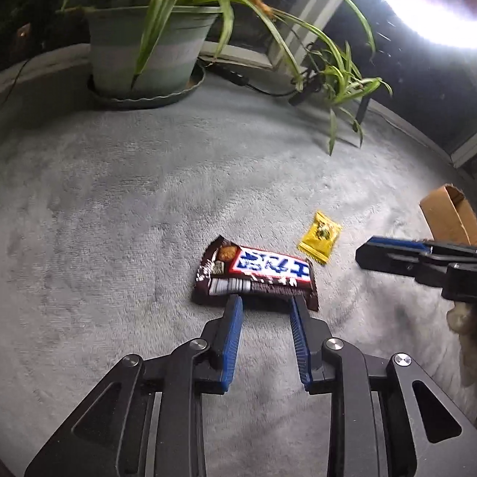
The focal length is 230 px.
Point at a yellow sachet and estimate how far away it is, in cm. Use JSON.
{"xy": [320, 238], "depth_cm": 19.3}
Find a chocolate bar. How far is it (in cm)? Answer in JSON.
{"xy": [255, 276], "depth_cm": 14.0}
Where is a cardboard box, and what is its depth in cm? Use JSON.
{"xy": [451, 218], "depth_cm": 26.9}
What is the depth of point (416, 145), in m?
0.513
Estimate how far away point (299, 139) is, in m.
0.253
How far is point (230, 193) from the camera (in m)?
0.179
